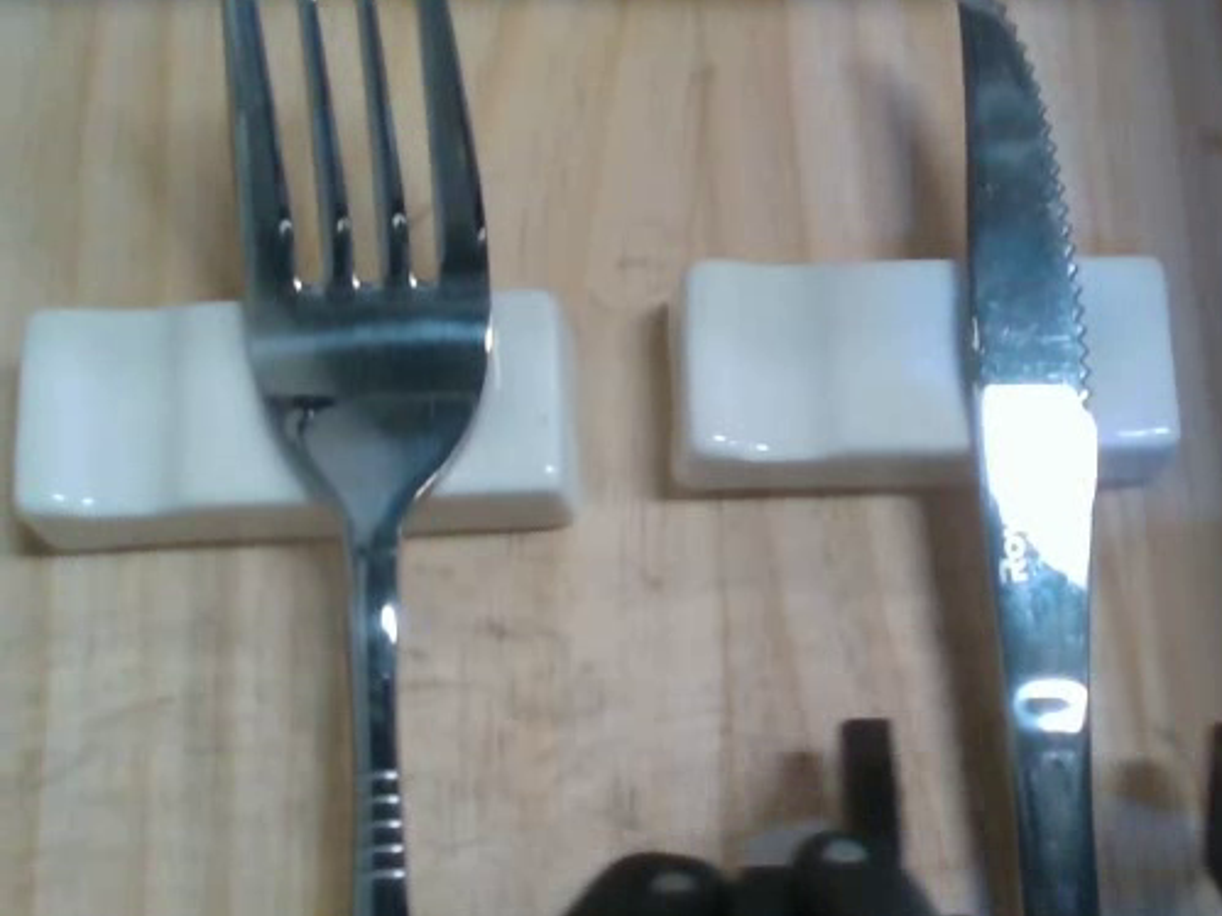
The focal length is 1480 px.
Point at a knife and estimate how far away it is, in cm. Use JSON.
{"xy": [1037, 439], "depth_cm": 21.9}
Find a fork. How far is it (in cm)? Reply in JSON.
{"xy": [368, 373], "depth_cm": 20.7}
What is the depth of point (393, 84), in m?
0.227
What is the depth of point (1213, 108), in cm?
25.5
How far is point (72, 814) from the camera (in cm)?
21.0
